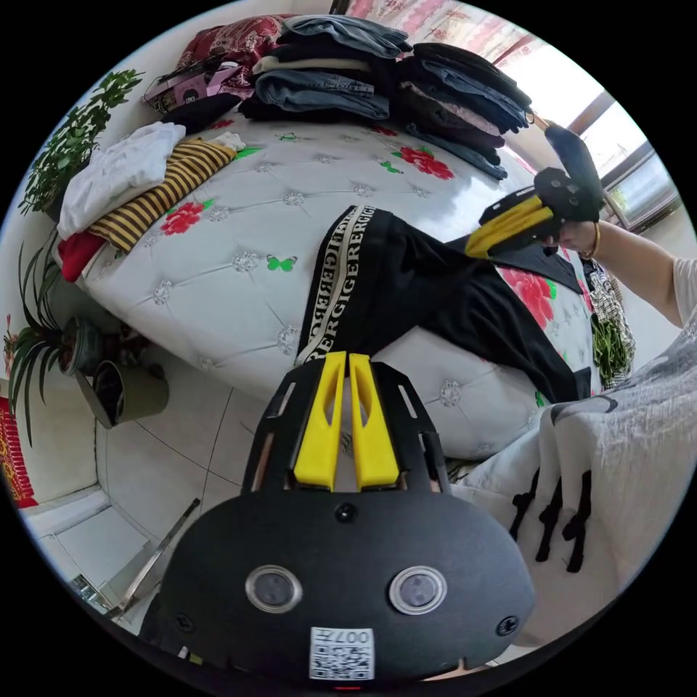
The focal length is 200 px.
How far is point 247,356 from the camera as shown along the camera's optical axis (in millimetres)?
204

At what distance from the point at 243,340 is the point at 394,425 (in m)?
0.188

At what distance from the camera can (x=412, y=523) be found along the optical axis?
0.140ft

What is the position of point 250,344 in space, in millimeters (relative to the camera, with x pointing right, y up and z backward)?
(-108, 11, -204)

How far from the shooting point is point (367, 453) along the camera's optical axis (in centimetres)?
6.8

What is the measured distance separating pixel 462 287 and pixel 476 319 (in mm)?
48

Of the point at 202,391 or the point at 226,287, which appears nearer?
the point at 226,287

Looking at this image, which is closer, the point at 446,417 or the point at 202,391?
the point at 446,417

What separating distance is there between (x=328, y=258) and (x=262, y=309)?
0.311ft

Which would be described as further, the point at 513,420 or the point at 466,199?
the point at 466,199

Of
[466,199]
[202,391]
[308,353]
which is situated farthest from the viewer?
[202,391]

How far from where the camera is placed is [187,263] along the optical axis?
0.202 metres

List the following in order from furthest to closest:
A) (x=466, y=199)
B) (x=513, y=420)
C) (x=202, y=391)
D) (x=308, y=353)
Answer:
1. (x=202, y=391)
2. (x=466, y=199)
3. (x=513, y=420)
4. (x=308, y=353)

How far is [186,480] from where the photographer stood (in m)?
0.769

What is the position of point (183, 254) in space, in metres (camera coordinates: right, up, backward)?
(-0.229, 0.136, -0.203)

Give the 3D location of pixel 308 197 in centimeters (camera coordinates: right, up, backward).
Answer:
(-6.5, 24.3, -25.9)

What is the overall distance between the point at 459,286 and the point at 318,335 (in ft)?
0.652

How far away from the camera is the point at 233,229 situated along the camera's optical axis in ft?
0.740

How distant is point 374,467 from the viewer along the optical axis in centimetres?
6.4

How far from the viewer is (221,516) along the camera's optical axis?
41mm

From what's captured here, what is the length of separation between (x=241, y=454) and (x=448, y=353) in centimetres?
104.5

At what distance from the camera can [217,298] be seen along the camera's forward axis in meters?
0.203

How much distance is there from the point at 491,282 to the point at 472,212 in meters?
0.196
